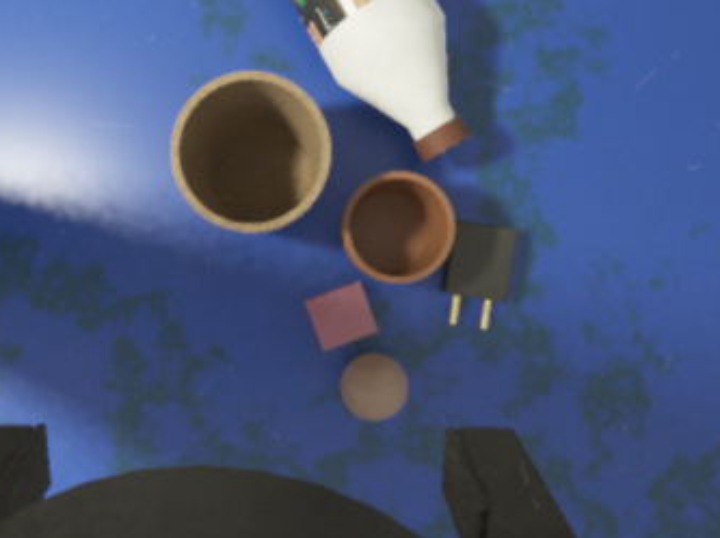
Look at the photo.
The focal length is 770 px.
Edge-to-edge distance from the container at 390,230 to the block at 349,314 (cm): 0.6 cm
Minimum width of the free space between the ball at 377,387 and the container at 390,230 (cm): 4.4 cm
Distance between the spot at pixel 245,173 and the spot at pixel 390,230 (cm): 9.5 cm
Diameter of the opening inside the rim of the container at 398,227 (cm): 5.4 cm
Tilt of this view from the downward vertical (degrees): 4 degrees
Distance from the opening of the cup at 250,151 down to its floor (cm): 8.7 cm
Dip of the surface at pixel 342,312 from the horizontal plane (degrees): 0 degrees
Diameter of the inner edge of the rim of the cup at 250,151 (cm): 7.2 cm
